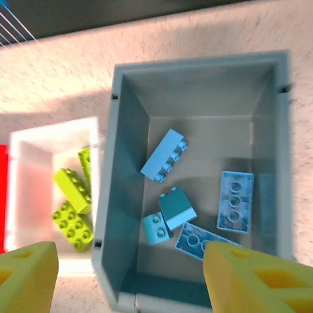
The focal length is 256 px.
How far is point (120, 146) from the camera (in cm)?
24.8
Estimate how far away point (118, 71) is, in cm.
24.9
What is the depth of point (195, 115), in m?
0.33
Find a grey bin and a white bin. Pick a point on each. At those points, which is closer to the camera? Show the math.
Grey bin: at (121, 182), depth ~ 25.3 cm
White bin: at (23, 195), depth ~ 31.6 cm
Depths: 25.3 < 31.6
Answer: grey bin
